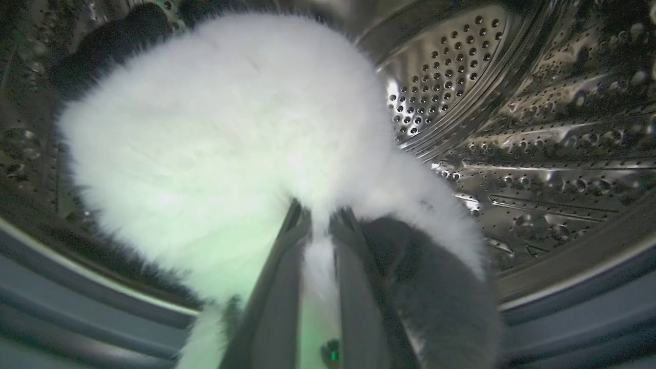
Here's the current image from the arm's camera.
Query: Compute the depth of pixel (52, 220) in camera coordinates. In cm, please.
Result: 11.9cm
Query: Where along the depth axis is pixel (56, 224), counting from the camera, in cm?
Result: 12.0cm
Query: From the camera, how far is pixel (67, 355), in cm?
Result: 9.8cm
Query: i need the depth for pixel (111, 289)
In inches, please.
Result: 4.8in
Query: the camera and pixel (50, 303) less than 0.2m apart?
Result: yep
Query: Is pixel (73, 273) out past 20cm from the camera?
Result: nope
